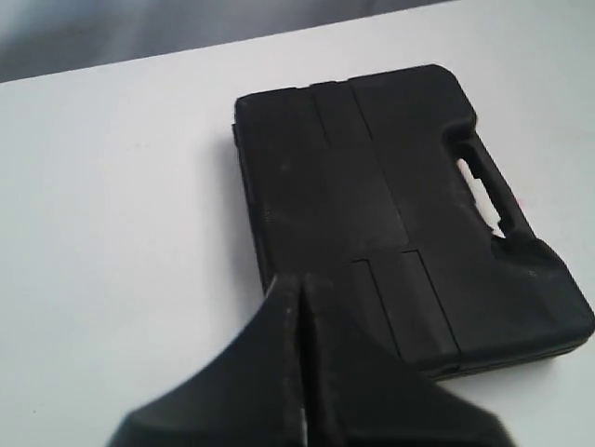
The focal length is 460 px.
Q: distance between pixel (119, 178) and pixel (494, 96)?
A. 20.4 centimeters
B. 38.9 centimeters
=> B
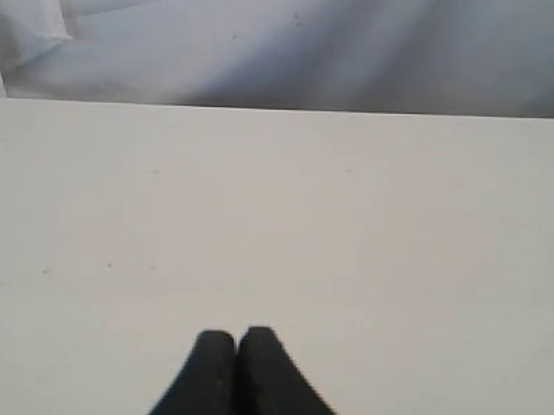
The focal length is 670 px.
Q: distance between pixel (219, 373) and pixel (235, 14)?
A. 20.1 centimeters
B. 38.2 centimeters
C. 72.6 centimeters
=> C
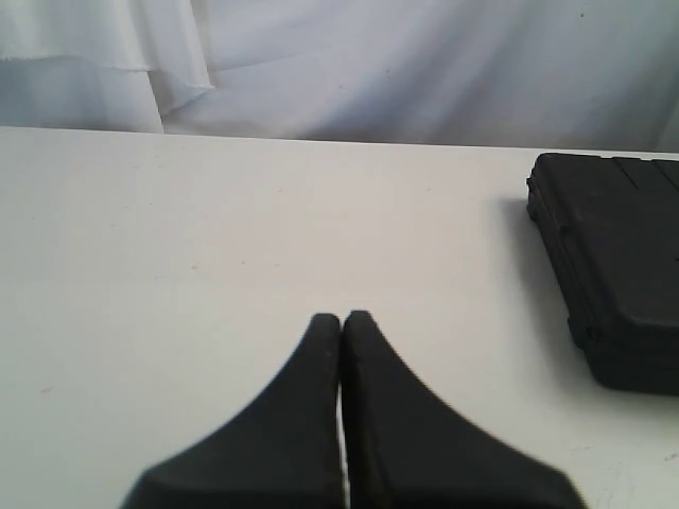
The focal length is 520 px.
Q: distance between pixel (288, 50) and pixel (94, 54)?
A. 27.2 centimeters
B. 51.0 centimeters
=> A
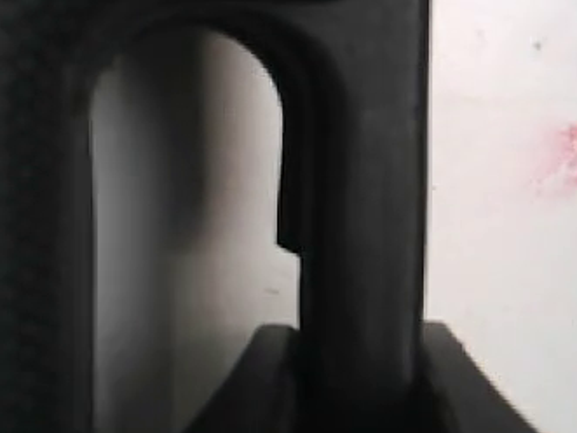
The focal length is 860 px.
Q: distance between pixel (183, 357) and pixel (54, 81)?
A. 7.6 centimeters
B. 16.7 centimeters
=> A
